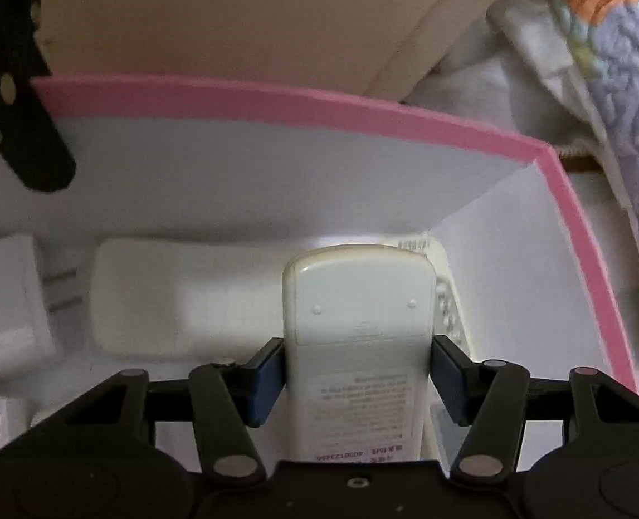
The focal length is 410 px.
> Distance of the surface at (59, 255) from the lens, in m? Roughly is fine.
0.16 meters
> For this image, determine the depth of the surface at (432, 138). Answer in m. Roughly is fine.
0.16 meters
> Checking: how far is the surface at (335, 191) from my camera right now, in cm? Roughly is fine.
18 centimeters
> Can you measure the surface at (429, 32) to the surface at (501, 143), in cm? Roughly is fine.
9 centimeters
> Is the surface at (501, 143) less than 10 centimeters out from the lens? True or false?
false
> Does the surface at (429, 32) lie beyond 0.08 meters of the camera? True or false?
true
